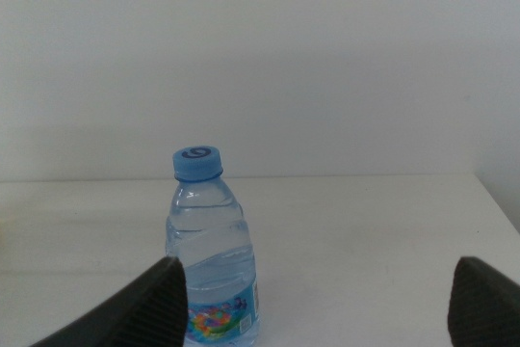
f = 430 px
find the forward offset of the bottle at (206, 227) from the fingertips along the tool axis
=> 17.2cm from the fingertips.
how far sideways is the bottle at (206, 227) from the tool tip
=> From here, 6.8cm left.
